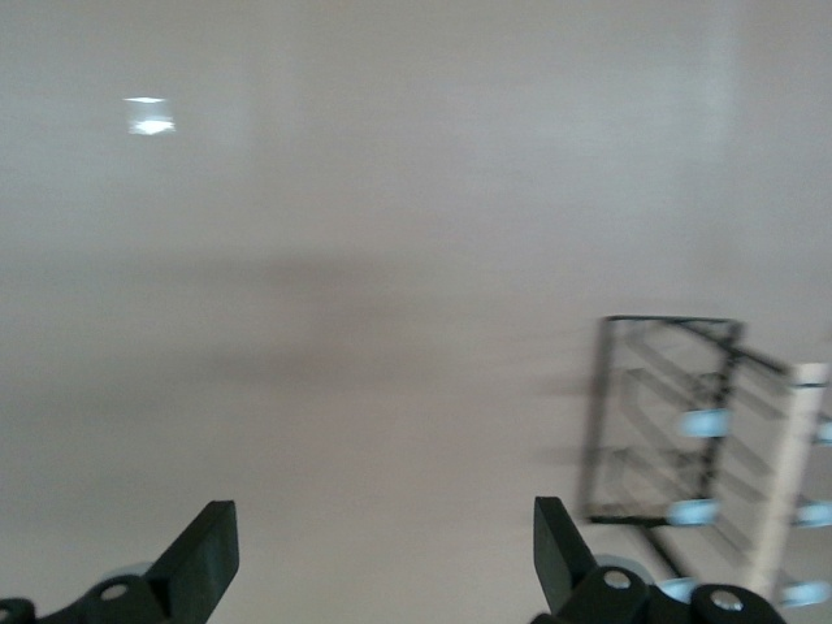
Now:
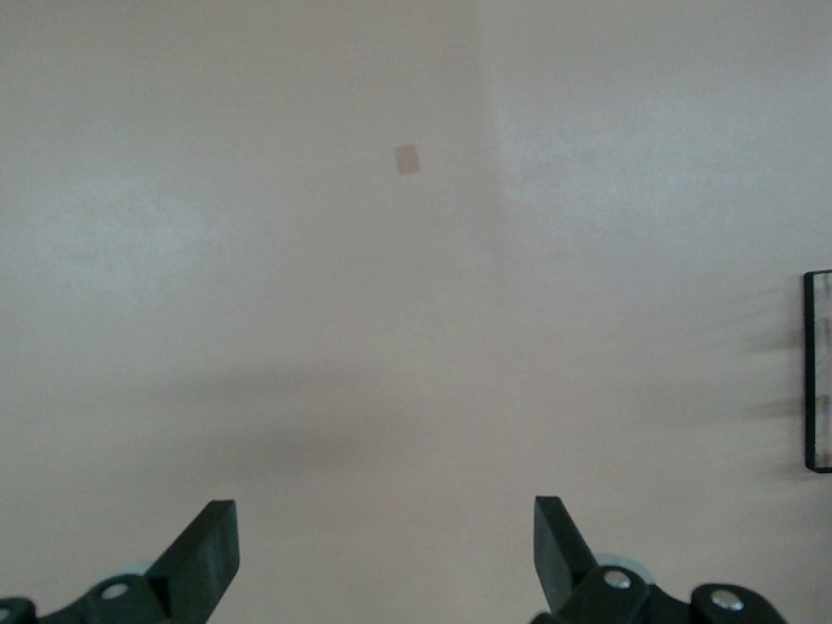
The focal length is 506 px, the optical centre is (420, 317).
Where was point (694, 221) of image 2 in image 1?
[490, 244]
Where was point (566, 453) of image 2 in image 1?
[330, 479]
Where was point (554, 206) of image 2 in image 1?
[330, 207]
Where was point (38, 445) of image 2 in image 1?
out of view
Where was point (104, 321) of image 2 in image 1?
out of view
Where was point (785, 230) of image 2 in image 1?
[590, 267]
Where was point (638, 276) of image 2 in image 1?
[422, 299]
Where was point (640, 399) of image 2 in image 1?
[413, 432]
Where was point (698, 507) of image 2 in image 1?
[467, 545]
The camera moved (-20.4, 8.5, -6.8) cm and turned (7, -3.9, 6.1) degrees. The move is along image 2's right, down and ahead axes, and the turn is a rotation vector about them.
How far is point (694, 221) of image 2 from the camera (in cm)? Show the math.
Match in image 1: (490, 244)
Lens distortion: small
Without the rotation = (490, 244) rotated by (-7, 3.9, -6.1) degrees = (520, 297)
Parallax in x = 520 - 694 = -174 px
Pixels from centre = 520 - 420 = 100 px
Depth = (focal length · move right - pixels from centre · move ahead) / parallax = (506 · (-20.4) - 100 · (-6.8)) / (-174) = (-10322.4 - (-680)) / (-174) = -9642.4 / (-174) = 55.4 cm
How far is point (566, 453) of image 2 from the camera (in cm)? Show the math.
Match in image 1: (330, 479)
Lens distortion: small
Without the rotation = (330, 479) rotated by (-7, 3.9, -6.1) degrees = (383, 556)
Parallax in x = 383 - 566 = -183 px
Pixels from centre = 383 - 420 = -37 px
Depth = (focal length · move right - pixels from centre · move ahead) / parallax = (506 · (-20.4) - (-37) · (-6.8)) / (-183) = (-10322.4 - 251.6) / (-183) = -10574 / (-183) = 57.8 cm
